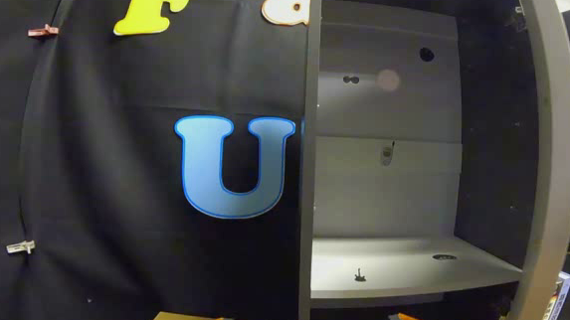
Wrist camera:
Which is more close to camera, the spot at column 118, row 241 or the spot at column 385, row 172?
The spot at column 385, row 172.

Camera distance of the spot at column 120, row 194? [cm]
Around 89.0 cm.

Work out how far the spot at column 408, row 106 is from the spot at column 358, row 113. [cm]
Around 13.8 cm.

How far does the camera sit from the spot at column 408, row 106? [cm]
Around 77.2 cm.

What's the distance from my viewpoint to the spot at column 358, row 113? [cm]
Around 77.1 cm.

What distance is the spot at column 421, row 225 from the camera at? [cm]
Around 76.7 cm.

